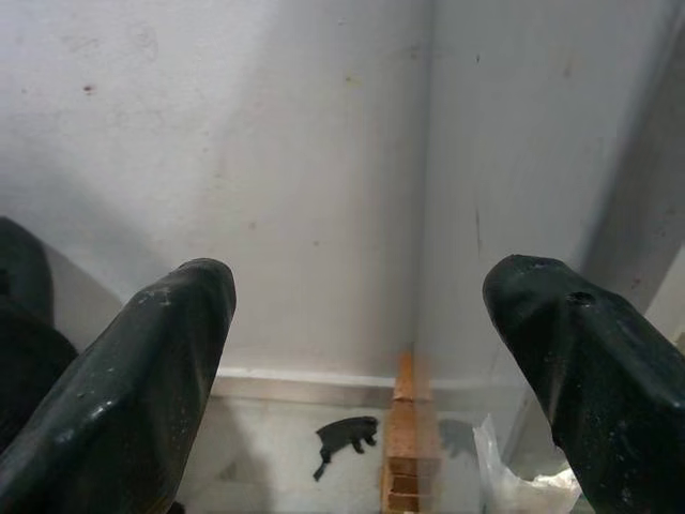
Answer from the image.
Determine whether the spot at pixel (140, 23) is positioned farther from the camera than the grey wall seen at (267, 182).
No.
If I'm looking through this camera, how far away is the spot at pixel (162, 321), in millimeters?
67 mm.
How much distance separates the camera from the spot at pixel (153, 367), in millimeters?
62 mm.
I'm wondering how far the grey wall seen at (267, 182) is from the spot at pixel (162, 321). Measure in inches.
22.5 in.
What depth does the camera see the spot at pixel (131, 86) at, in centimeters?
55.8 cm.
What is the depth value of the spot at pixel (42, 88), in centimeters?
57.3 cm.
